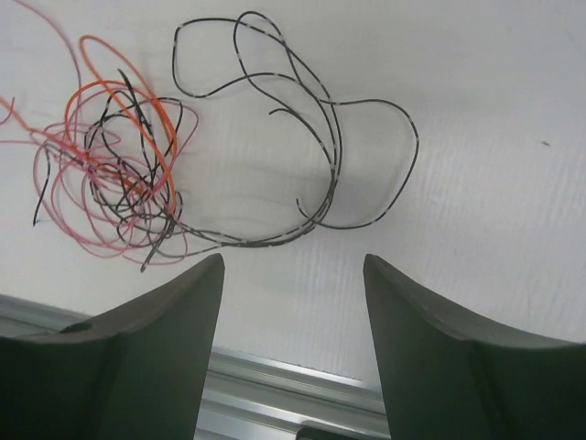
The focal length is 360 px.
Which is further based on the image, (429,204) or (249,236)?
(249,236)

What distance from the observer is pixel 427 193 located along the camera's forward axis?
22.5 cm

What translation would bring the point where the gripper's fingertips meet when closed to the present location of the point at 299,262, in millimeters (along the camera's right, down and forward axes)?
(4, 13, 104)

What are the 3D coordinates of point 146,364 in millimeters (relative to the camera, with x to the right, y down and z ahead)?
(-32, 31, 76)

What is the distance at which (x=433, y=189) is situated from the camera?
224mm

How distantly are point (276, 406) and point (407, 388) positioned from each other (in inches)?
8.73

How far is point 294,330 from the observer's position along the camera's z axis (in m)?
0.268

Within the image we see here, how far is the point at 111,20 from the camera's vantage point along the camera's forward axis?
9.77 inches

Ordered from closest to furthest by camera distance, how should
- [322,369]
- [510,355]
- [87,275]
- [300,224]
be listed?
1. [510,355]
2. [300,224]
3. [322,369]
4. [87,275]

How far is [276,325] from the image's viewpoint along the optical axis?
270 millimetres

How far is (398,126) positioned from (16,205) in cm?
30.4

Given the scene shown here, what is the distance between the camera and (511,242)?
221mm

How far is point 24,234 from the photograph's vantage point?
0.957 ft

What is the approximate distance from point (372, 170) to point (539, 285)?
128mm

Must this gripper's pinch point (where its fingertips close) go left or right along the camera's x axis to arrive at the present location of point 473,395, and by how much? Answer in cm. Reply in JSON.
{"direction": "right", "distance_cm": 3.1}

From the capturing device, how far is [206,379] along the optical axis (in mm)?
291

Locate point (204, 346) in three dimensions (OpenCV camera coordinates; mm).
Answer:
(-31, 43, 121)

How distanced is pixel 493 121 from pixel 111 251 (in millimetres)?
285

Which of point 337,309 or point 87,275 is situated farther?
point 87,275

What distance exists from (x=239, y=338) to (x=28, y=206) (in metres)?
0.201

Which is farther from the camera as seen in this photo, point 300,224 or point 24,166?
point 24,166

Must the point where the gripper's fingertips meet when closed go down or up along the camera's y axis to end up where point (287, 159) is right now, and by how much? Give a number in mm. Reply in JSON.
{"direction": "up", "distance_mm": 58}

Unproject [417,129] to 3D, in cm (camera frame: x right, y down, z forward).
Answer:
(7.5, -5.5, 22.0)

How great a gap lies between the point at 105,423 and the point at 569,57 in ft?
0.871

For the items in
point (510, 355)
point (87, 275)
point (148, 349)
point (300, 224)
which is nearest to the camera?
point (510, 355)

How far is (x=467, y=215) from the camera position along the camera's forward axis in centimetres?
22.3

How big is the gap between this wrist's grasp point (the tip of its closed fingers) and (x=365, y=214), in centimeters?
10.0
